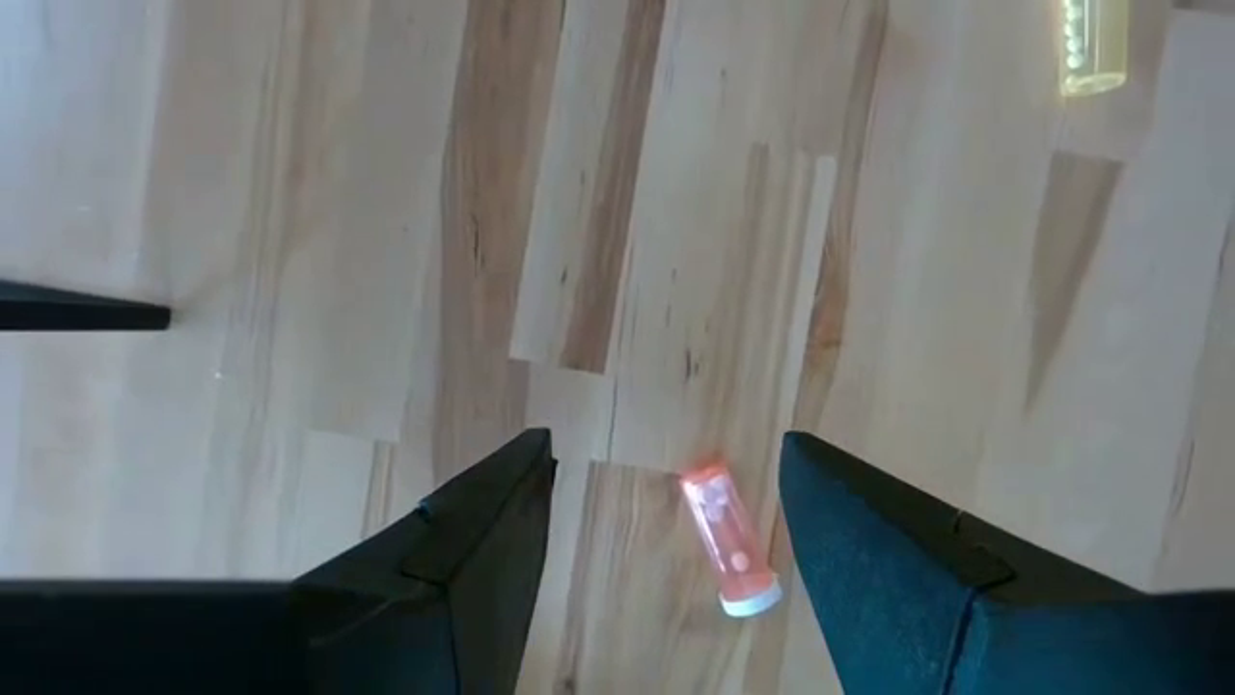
- physical length of the red bottle: 7.1 centimeters
- the red bottle est. width: 2.4 centimeters
- viewer distance to the red bottle: 28.7 centimeters
